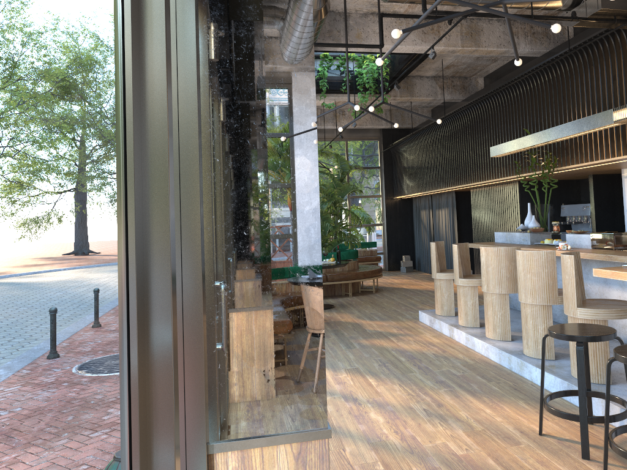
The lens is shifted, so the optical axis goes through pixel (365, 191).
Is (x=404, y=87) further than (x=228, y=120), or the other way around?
(x=404, y=87)

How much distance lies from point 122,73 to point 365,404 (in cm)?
392

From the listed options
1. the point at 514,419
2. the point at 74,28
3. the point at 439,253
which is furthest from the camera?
the point at 439,253

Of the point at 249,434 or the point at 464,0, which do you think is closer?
the point at 249,434

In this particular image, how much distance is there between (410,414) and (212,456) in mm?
2609

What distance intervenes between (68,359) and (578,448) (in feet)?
11.5

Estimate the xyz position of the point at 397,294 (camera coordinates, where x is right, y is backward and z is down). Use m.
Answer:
(0.62, -10.54, 1.99)

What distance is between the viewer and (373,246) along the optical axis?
1520 centimetres

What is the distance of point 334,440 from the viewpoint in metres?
3.62

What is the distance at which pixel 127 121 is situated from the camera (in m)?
0.89

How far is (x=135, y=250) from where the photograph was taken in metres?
0.88

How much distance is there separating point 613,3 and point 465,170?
5.64 m

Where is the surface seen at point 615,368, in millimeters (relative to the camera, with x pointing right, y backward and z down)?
(2066, -4483, 1462)

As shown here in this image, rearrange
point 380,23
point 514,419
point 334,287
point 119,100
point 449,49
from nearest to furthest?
point 119,100 < point 514,419 < point 380,23 < point 449,49 < point 334,287

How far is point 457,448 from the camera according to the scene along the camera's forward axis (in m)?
3.41

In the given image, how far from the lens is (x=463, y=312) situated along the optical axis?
21.2 feet

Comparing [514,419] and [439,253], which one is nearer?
[514,419]

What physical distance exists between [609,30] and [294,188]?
5.60m

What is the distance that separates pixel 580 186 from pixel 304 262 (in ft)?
29.4

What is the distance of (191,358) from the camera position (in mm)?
1646

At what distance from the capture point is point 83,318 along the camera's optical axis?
2.08ft

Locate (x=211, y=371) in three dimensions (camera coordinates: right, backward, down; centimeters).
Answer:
(-49, -172, 57)

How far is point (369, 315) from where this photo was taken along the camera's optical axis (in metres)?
8.30
